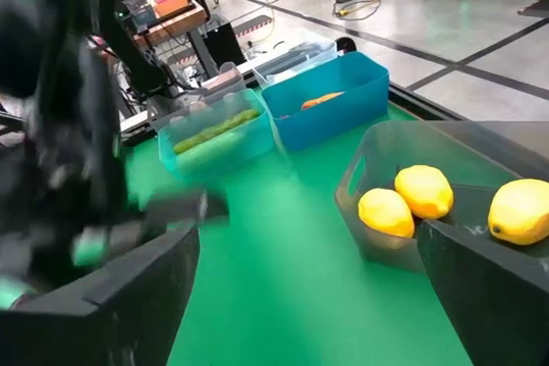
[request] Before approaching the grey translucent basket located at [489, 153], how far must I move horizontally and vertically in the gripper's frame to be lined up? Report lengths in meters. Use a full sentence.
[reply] The sideways and vertical offset from the gripper's axis to the grey translucent basket located at [489, 153] is 0.218 meters to the right and 0.035 meters down.
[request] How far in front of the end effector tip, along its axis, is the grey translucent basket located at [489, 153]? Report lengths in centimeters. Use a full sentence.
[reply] The grey translucent basket located at [489, 153] lies ahead of the gripper tips, along the gripper axis, by 24.3 centimeters.
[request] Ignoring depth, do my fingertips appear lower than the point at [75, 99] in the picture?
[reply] Yes.
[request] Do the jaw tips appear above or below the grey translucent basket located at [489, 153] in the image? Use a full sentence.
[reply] In the image, the jaw tips are below the grey translucent basket located at [489, 153].
